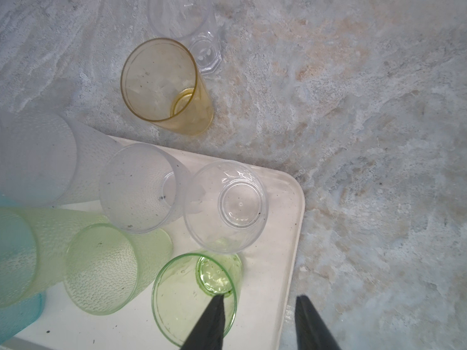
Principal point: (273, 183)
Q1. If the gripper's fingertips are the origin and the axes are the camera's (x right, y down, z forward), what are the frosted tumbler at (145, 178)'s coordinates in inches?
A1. (-3.9, -2.2, 3.5)

